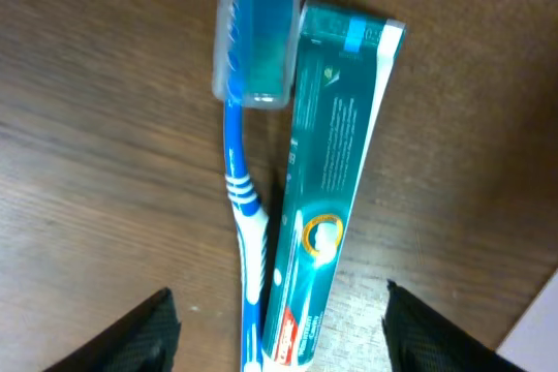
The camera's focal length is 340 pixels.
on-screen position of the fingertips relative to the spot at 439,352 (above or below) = Above.
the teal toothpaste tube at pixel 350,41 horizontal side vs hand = Right.
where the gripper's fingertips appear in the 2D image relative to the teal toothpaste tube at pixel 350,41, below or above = Below.
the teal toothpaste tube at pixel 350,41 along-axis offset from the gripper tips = 4 cm.
